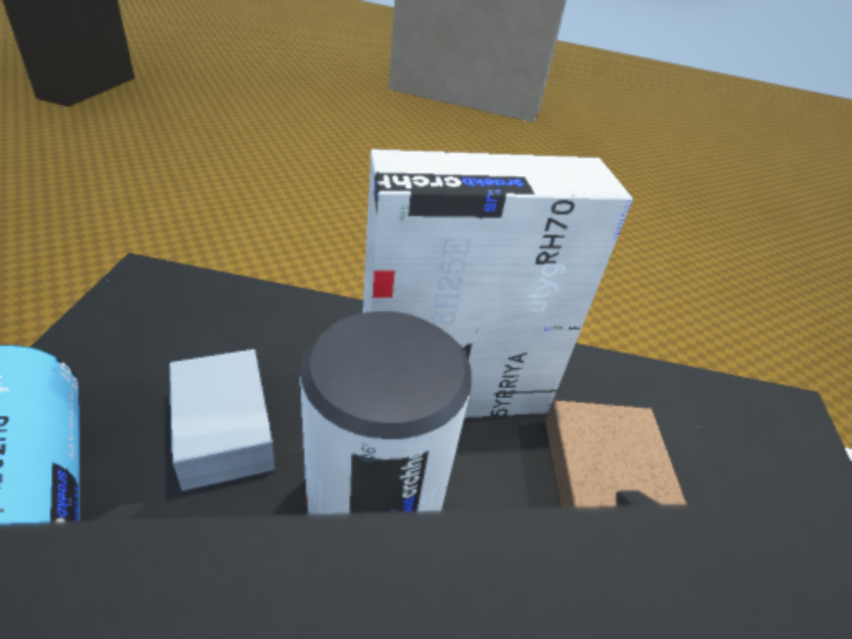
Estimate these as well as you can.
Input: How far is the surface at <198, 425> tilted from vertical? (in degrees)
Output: 90
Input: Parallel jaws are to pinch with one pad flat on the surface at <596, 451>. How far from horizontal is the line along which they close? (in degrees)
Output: 90
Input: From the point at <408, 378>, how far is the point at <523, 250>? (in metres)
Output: 0.092
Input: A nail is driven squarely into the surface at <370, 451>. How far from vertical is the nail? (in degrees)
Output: 90
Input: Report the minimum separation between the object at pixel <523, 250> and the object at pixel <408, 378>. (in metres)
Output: 0.015
